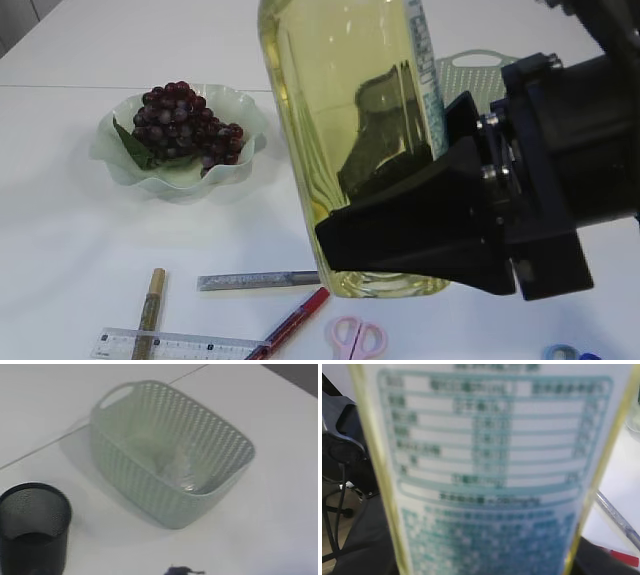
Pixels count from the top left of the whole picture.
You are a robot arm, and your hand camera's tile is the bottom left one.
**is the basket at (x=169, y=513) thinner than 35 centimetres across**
yep

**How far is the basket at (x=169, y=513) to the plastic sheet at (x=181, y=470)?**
101 millimetres

